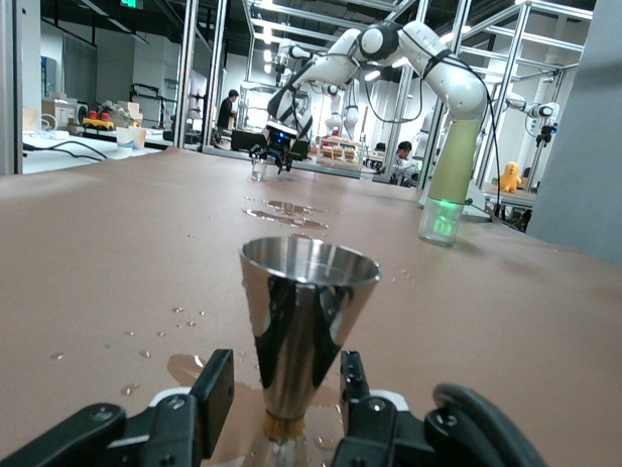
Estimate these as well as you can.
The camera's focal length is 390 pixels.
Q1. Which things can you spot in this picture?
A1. There is a shiny metal cup, black gripper fingers, spilled liquid on a brown tabletop, a white robot arm, metal framing and a couple of people in the background.

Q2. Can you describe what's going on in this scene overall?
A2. The view is from just above a brown work surface in a robotics workspace, with a gripper at the bottom and a metallic cup right in front of it. Clear liquid is spilled on the surface, and a white robot arm is mounted at the far side. Behind it are metal frames, more robot arms and people.

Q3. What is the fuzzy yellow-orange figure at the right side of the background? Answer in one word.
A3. Toy

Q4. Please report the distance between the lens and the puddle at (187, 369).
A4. 250 mm

